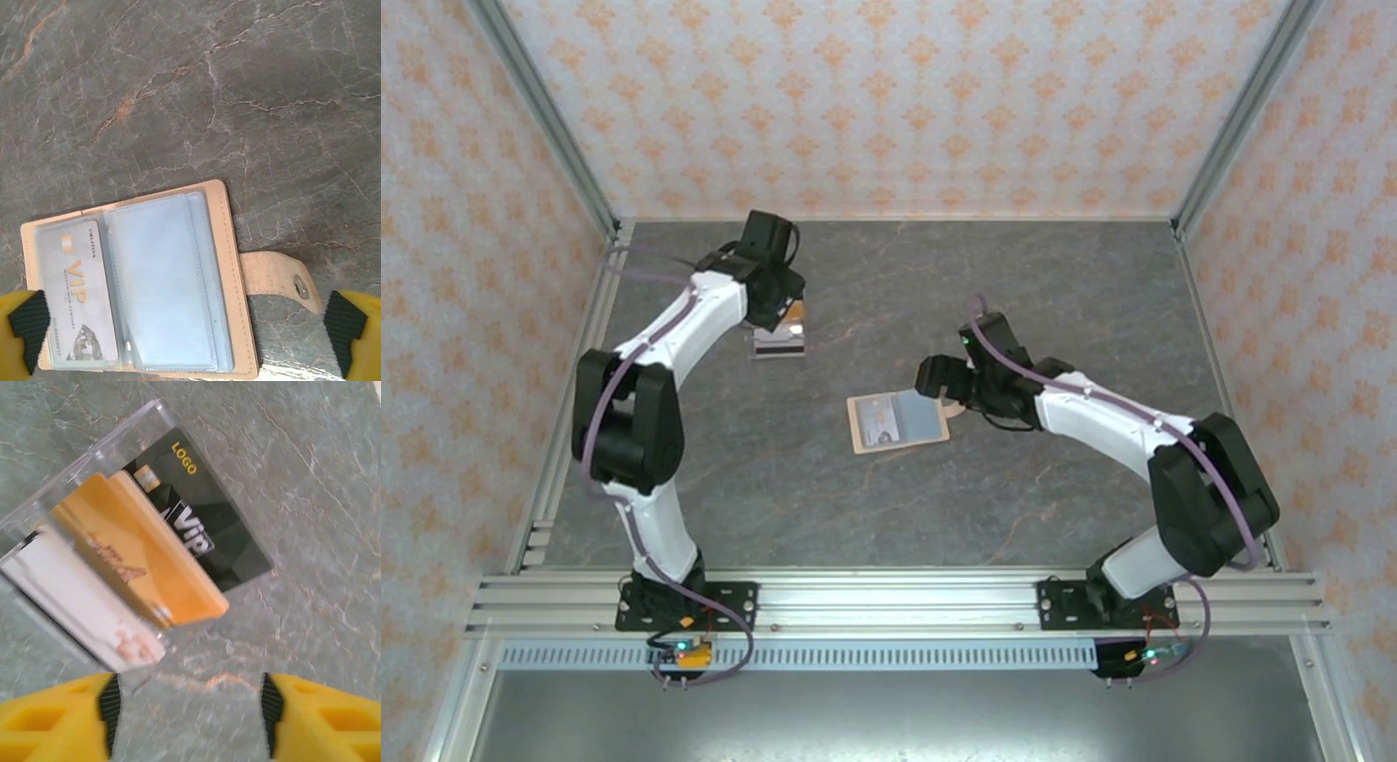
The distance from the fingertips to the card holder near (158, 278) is 8.8 centimeters.
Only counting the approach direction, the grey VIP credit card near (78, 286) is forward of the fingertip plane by 8.3 centimeters.
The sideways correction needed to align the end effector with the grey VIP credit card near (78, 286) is 6.9 centimeters left.
